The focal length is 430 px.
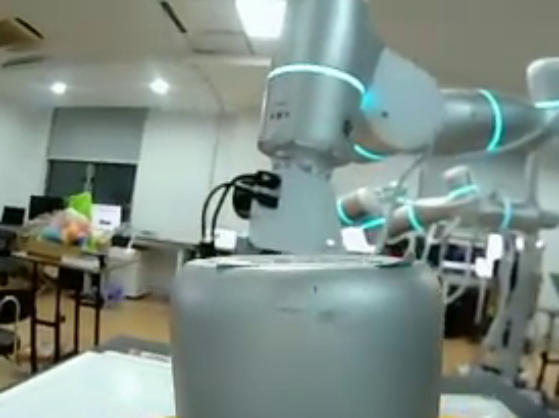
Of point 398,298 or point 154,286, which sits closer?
point 398,298

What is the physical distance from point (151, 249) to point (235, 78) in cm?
223.8

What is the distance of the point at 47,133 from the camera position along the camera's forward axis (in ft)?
18.064

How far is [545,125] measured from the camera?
57.8 centimetres

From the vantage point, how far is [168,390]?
0.480 m

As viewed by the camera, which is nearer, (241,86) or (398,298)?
(398,298)

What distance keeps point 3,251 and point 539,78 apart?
5.522m

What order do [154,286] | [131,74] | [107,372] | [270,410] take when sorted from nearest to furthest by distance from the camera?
[270,410]
[107,372]
[131,74]
[154,286]

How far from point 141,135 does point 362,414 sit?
538.9 cm

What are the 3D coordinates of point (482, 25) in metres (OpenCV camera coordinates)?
(1.448, -1.373, 2.710)

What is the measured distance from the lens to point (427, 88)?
0.459 meters

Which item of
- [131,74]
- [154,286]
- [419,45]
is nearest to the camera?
[419,45]

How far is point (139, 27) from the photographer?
3.386 m

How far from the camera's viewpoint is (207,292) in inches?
2.82

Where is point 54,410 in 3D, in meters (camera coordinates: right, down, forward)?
(-0.234, 0.199, 0.361)

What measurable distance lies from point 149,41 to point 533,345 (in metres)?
4.453

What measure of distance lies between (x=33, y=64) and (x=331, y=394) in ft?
16.540

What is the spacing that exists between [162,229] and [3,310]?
3.614 metres

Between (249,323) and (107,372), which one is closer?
(249,323)

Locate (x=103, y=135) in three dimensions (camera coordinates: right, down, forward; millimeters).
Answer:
(-2242, -945, 5117)

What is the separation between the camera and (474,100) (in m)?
0.556

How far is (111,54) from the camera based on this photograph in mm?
3953

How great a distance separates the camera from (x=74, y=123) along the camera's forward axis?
5.161m
